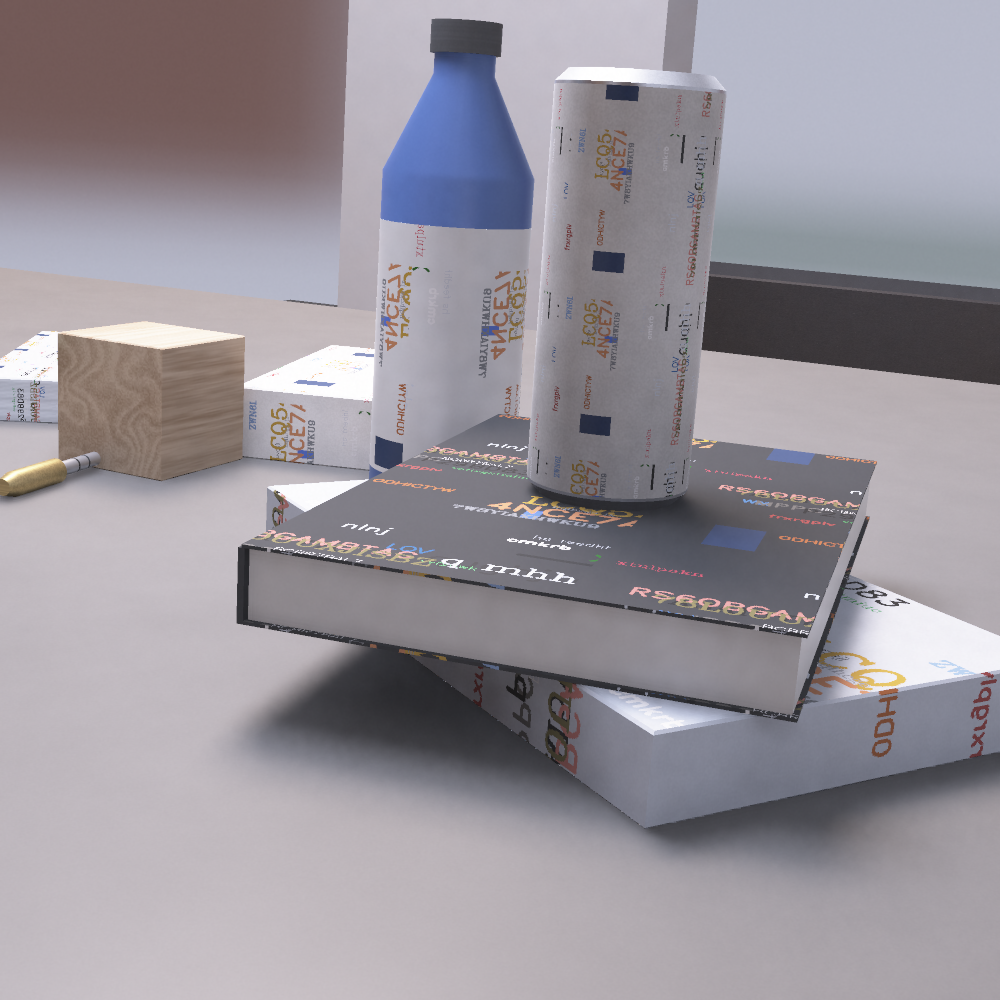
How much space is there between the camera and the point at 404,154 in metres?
0.616

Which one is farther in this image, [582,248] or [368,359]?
[368,359]

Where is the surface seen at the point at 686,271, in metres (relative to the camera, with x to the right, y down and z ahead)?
(0.057, -0.070, 0.452)

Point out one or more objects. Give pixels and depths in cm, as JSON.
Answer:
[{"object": "can", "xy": [623, 285], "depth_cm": 44.7}, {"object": "plug", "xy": [44, 474], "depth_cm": 63.5}]

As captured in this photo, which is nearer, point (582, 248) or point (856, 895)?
point (856, 895)

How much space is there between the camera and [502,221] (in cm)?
61.6

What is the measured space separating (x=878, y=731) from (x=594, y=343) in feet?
0.470

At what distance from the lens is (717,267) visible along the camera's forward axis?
287.7cm

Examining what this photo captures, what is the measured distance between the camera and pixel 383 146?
1.932 metres

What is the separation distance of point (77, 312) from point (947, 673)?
92.0cm

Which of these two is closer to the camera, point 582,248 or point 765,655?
point 765,655

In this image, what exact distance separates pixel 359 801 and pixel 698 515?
0.158 m

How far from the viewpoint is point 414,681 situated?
44.9cm

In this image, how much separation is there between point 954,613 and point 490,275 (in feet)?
0.754

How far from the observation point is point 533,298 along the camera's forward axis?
189.6cm

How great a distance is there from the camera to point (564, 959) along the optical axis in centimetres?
30.3

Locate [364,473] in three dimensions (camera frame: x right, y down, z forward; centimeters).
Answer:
(-6.5, -1.3, 70.8)

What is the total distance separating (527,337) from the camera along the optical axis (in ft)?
3.969
